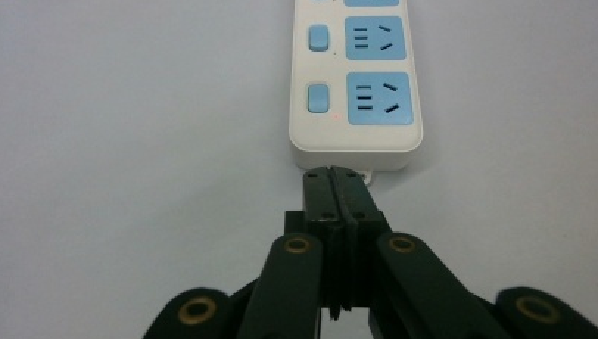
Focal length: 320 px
[INFO] nearer of the spot at (273, 30) and the spot at (335, 207): The spot at (335, 207).
[INFO] nearest to cam (the spot at (469, 232)|the spot at (103, 61)): The spot at (469, 232).
[INFO] the spot at (265, 134) depth value: 8.0 inches.
[INFO] camera depth of the spot at (193, 58): 9.0 inches.
[INFO] the spot at (364, 173) observed depth: 7.2 inches.
[INFO] measured distance the spot at (469, 232) to the spot at (273, 30): 7.4 inches.
[INFO] range the spot at (265, 134) to the spot at (193, 58): 3.3 inches.
